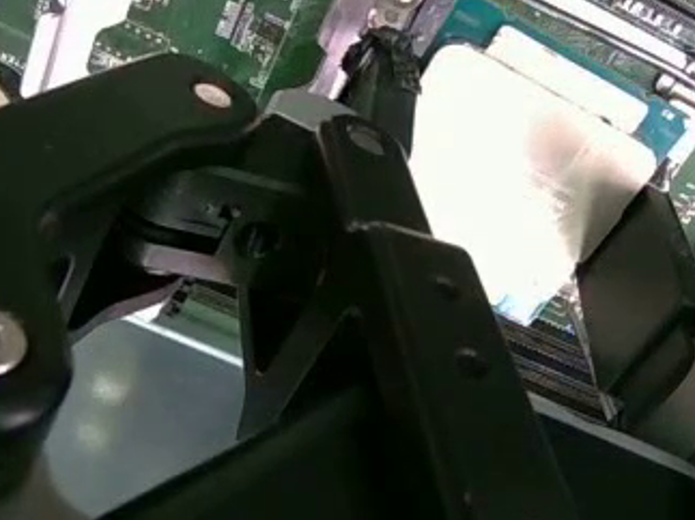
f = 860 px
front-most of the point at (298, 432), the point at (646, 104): The point at (298, 432).
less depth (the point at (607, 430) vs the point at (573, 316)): The point at (607, 430).
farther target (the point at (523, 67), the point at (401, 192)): The point at (523, 67).
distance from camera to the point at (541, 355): 236 millimetres.
